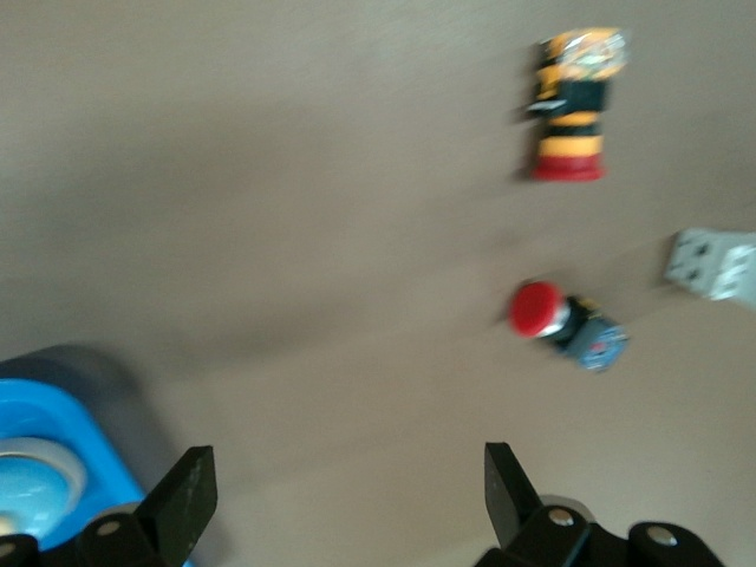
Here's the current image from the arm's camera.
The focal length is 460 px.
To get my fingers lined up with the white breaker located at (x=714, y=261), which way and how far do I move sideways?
right: 22.9 cm

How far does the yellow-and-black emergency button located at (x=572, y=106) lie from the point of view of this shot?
~24.2 cm

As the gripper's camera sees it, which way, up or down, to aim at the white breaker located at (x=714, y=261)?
up

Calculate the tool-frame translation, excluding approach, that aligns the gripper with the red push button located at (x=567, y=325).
right: 13.4 cm; up: 1.8 cm

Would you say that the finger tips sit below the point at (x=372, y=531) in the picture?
no

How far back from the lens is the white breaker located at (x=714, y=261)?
~29.4 cm

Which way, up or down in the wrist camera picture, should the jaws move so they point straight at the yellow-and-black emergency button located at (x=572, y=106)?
up

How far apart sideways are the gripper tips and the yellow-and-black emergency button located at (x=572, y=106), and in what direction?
right: 11.4 cm

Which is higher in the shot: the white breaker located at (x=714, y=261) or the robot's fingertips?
the white breaker located at (x=714, y=261)

